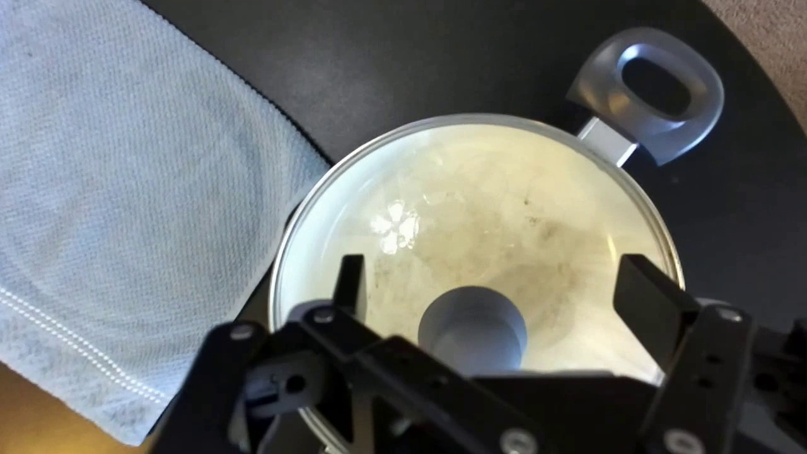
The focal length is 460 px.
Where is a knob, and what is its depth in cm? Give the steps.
Pixel: (473, 328)
Edges: (418, 331), (526, 331)
Span in the image = 526 - 418 = 108 px
Physical span ≈ 6.3 cm
Distance from the camera = focal length * physical span / span in the image = 460 * 6.3 / 108 = 26.8 cm
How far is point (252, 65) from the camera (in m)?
0.356
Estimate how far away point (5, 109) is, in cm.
37.4
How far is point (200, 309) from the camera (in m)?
0.397
